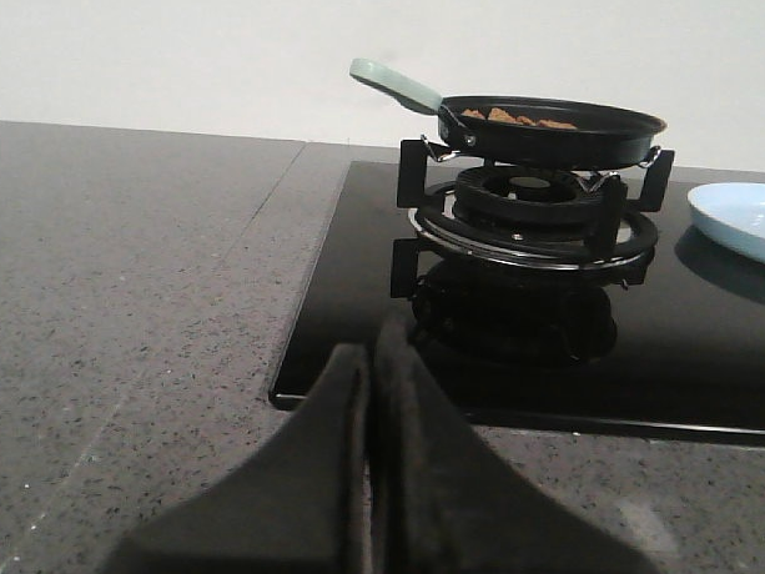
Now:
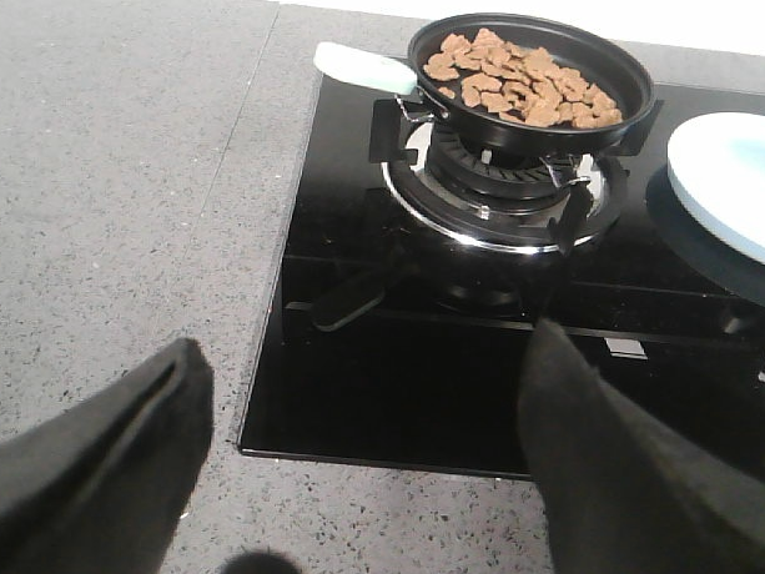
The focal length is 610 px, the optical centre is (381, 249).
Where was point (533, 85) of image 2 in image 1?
hidden
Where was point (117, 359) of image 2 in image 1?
[138, 339]
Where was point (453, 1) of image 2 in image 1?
hidden
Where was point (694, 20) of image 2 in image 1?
[684, 141]
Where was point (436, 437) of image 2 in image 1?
[496, 396]
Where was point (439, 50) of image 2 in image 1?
hidden
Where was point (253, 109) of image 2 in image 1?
[283, 192]
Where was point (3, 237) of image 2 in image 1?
[30, 260]
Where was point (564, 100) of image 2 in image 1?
hidden
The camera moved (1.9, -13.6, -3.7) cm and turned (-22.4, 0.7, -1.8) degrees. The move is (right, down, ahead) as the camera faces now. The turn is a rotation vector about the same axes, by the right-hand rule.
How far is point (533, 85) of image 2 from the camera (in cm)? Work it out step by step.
In image 1: hidden, so can't triangulate
Depth by eye ≈ 42.6 cm
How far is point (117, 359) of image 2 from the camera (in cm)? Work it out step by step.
In image 1: (138, 339)
Lens distortion: small
With the camera's turn undone = (138, 339) rotated by (22.4, -0.7, 1.8) degrees = (125, 89)
Shift in y = 89 - 359 = -270 px
Pixels from centre = 89 - 249 = -160 px
Depth = (focal length * move down - pixels from centre * move ahead) / shift = (610 * (-13.6) - (-160) * (-3.7)) / (-270) = (-8296 - 592) / (-270) = -8888 / (-270) = 32.9 cm
